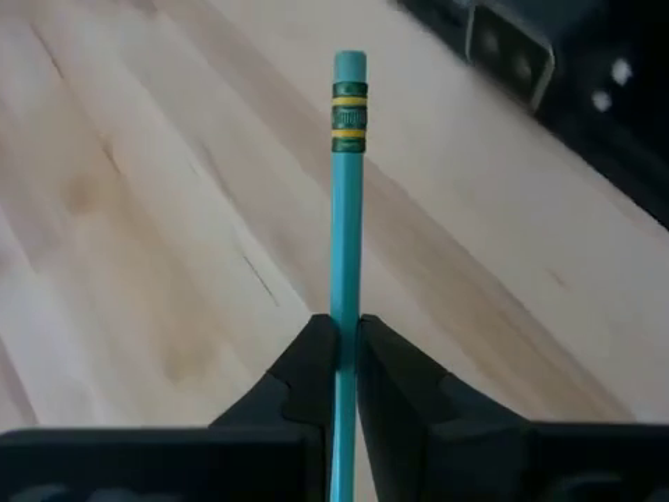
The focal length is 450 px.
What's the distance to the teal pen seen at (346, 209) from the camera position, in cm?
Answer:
9.8 centimetres
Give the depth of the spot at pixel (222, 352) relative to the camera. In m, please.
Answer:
0.237 metres
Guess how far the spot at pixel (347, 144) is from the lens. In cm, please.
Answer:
9.5 centimetres
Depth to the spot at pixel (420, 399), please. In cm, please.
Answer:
6.6 centimetres
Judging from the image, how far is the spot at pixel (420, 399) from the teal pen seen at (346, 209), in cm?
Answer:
4.5 centimetres
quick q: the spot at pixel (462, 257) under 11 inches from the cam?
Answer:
Yes
